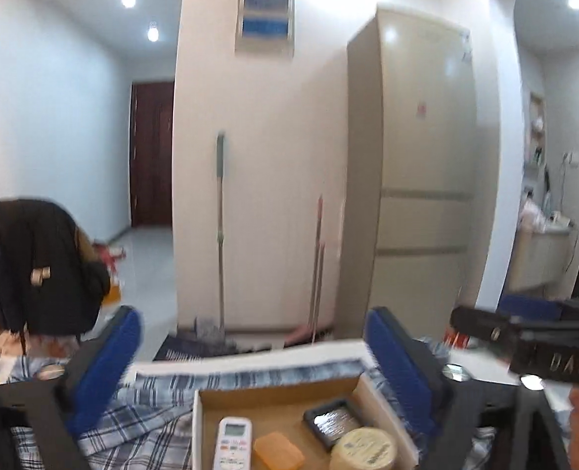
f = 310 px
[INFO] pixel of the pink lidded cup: pink lidded cup not visible
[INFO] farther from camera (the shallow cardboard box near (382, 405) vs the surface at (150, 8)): the surface at (150, 8)
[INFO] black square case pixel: (333, 418)
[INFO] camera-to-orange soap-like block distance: 28.5 cm
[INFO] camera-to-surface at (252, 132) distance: 152.3 cm
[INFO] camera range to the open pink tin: no open pink tin visible
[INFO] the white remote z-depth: 26.4 cm
